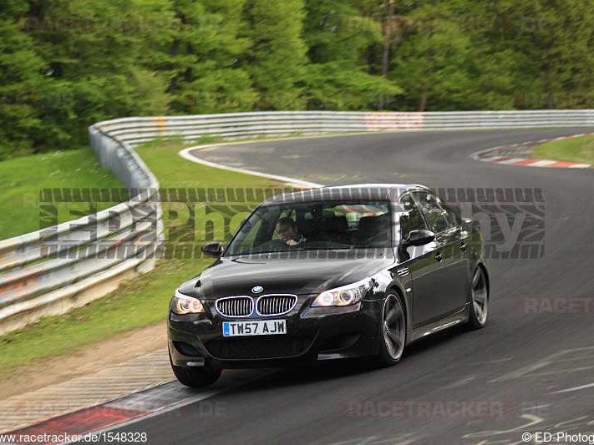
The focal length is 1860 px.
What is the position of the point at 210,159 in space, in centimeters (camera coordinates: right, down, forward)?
(-238, -174, 5165)

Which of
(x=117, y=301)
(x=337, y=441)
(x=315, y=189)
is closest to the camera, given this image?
(x=337, y=441)

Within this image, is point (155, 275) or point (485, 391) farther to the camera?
point (155, 275)

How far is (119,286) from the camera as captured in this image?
24807mm

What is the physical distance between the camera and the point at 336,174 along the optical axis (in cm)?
4447

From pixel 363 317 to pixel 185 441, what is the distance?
2.72 meters

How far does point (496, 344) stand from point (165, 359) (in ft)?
10.1

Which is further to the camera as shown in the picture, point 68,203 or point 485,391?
point 68,203

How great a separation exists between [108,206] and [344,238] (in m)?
22.3

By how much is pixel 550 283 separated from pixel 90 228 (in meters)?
6.00

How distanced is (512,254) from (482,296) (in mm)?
7206

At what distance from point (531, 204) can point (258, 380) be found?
19643 millimetres

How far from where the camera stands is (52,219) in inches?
1417

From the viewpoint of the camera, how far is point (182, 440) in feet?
38.8

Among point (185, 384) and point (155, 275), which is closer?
point (185, 384)

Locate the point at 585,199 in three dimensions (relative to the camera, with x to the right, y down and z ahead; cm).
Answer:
(531, -42, 3436)

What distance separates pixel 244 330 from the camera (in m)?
14.0

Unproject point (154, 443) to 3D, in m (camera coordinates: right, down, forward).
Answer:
(-0.90, 1.40, 11.79)

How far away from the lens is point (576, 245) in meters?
25.7

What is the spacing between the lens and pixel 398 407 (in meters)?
12.3

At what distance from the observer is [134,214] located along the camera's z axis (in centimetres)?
2654

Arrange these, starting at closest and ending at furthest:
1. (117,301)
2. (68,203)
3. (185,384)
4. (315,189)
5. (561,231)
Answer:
(185,384)
(315,189)
(117,301)
(561,231)
(68,203)

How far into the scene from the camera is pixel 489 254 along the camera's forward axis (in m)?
26.1
